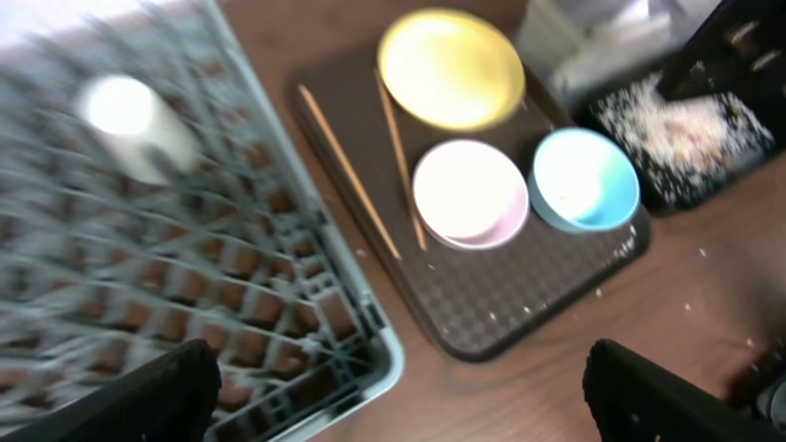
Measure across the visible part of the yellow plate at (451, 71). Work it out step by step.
Physical span ≈ 19.1 cm
Edges: (383, 35), (517, 102)
Apparent span = sqrt((517 - 383)^2 + (102 - 35)^2) = 150 px
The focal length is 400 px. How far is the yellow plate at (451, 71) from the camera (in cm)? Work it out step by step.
Depth = focal length * physical span / apparent span = 400 * 19.1 / 150 = 50.9 cm
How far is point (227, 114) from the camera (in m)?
0.451
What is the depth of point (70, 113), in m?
0.427
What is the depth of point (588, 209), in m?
0.467
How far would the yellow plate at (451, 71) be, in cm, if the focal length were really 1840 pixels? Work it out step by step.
Depth = focal length * physical span / apparent span = 1840 * 19.1 / 150 = 234.3 cm
